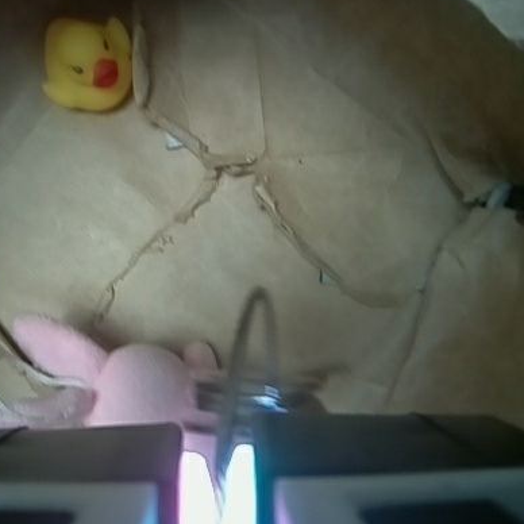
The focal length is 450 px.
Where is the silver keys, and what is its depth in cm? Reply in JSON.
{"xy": [251, 373], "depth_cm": 17.0}
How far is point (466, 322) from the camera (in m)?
0.154
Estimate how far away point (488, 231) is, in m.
0.149
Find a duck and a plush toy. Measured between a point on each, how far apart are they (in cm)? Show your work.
Duck: pixel (89, 65), depth ≈ 14.6 cm
Plush toy: pixel (126, 384), depth ≈ 13.4 cm
Offset in the image plane ≈ 10.5 cm
Depth offset = 14.6 - 13.4 = 1.2 cm
Straight-line distance = √(offset in the image plane² + depth offset²) = √(10.5² + 1.2²) = 10.6 cm
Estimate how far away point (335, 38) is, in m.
0.162
